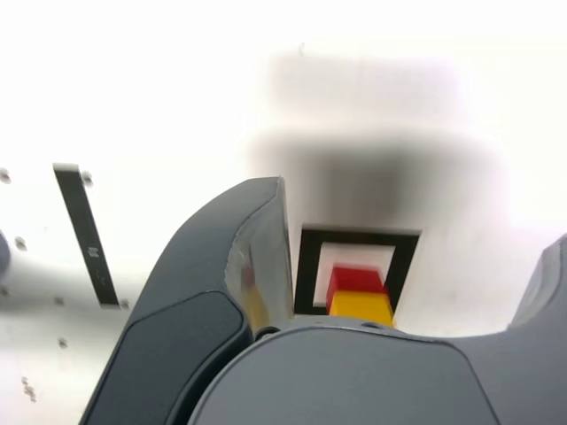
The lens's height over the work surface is twenty-three centimetres.
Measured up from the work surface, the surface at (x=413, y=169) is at zero centimetres.
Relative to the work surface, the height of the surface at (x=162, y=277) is seventeen centimetres.
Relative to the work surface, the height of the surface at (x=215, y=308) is eighteen centimetres.
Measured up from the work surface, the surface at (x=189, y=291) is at eighteen centimetres.
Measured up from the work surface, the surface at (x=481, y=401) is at twenty-one centimetres.
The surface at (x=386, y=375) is twenty centimetres above the work surface.
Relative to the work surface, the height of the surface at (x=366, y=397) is twenty centimetres.
